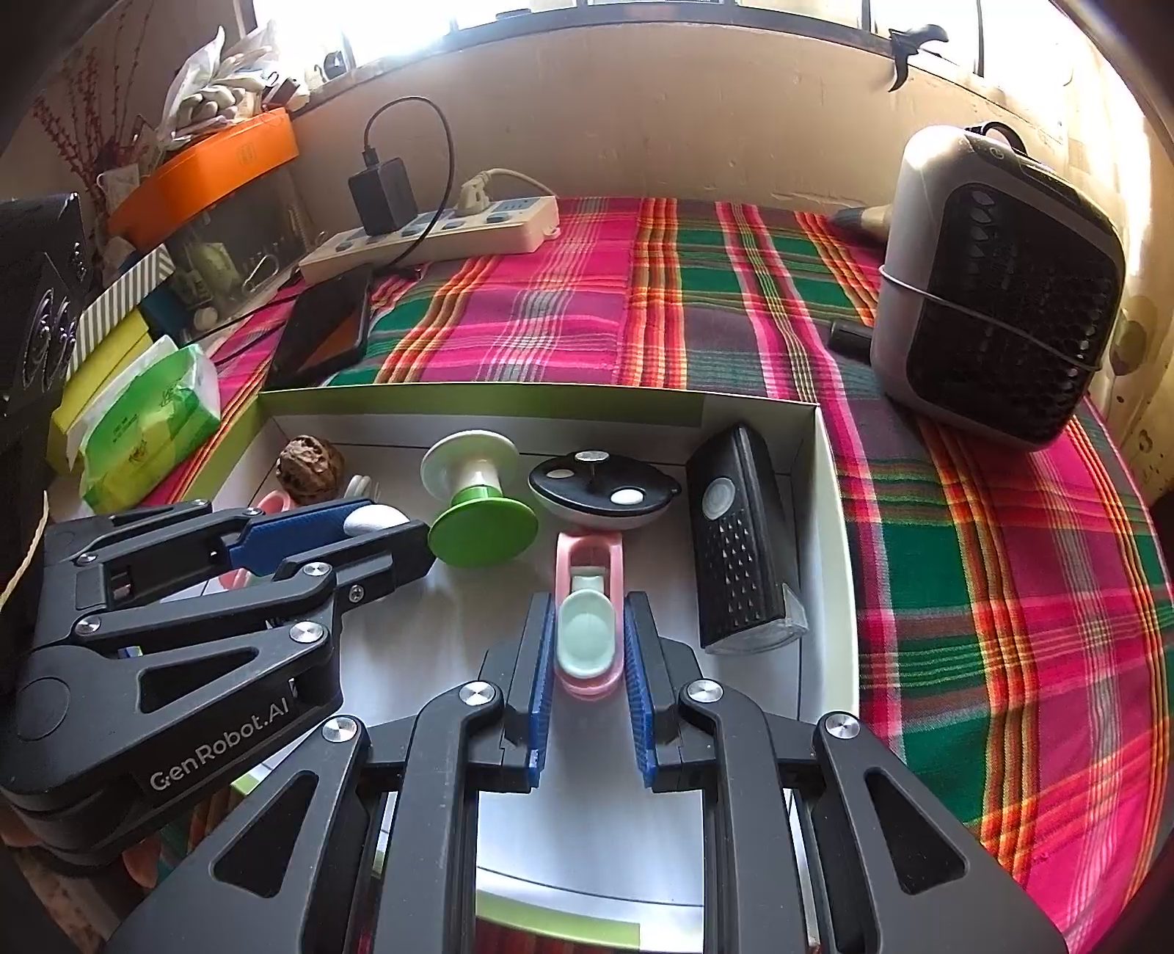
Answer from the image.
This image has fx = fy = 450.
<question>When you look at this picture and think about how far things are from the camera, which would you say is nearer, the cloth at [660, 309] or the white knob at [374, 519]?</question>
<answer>white knob</answer>
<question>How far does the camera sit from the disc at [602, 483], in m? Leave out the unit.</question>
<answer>0.136</answer>
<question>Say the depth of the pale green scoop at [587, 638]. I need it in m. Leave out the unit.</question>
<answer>0.104</answer>
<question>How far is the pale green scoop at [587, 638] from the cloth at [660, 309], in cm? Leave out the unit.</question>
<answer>19.1</answer>
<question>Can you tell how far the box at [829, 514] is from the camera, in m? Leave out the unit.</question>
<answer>0.109</answer>
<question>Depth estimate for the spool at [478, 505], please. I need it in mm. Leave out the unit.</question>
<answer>121</answer>
